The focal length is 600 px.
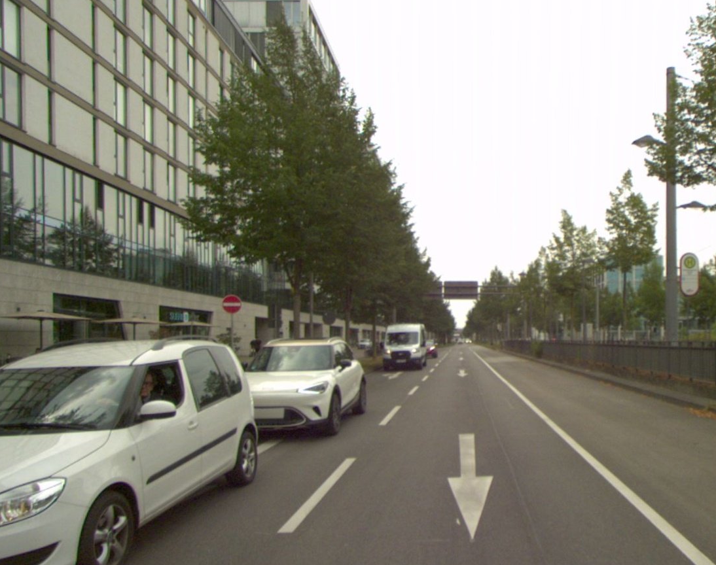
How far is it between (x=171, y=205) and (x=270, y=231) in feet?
81.3

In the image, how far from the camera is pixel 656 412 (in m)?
11.4

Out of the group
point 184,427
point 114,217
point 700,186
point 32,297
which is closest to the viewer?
point 184,427

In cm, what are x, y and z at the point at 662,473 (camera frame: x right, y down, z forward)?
(361, 224, 638)

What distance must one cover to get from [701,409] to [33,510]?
1098 centimetres

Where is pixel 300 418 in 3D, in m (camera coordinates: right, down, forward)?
(-0.81, 2.09, 9.23)

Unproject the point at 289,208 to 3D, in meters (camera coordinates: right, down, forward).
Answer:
(-1.92, -2.23, 19.59)

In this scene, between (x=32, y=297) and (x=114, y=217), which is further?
(x=114, y=217)

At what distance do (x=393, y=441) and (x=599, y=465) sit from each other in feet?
12.0

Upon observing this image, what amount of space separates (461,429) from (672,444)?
364 cm

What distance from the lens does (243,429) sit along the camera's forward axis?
21.8 feet

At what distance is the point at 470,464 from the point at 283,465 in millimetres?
2577

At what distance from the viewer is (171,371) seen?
570cm

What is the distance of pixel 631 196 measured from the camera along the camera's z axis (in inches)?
763

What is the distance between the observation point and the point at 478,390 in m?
17.8

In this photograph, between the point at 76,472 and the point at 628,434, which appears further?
the point at 628,434

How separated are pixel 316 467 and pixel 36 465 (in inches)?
169

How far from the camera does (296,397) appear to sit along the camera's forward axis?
30.5 ft

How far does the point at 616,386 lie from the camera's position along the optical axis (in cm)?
1641

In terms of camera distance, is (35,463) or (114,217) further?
(114,217)

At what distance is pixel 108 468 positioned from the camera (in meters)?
4.34

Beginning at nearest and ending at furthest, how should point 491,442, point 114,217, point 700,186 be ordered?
point 491,442 → point 700,186 → point 114,217

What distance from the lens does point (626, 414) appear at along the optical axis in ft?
37.0
